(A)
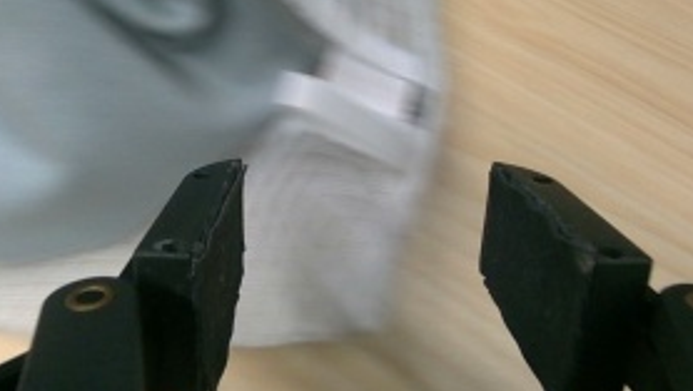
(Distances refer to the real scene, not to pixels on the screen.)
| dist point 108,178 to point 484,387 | 12.0 cm. |
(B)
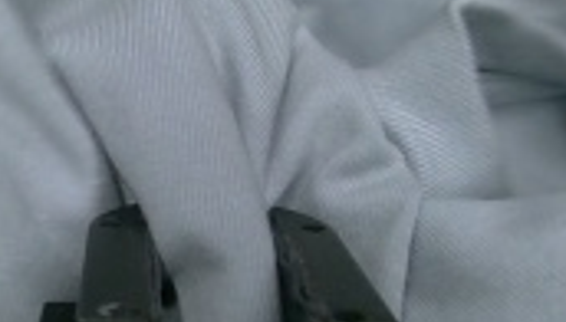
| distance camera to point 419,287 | 12.5 cm. |
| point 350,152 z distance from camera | 13.7 cm. |
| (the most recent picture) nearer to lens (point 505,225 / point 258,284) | Point 258,284. |
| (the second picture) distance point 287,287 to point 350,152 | 5.1 cm. |
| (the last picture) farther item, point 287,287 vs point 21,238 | Point 21,238. |
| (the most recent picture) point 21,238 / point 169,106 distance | 3.4 cm. |
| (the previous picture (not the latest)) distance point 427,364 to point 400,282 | 2.2 cm. |
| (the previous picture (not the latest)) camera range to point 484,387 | 14.4 cm. |
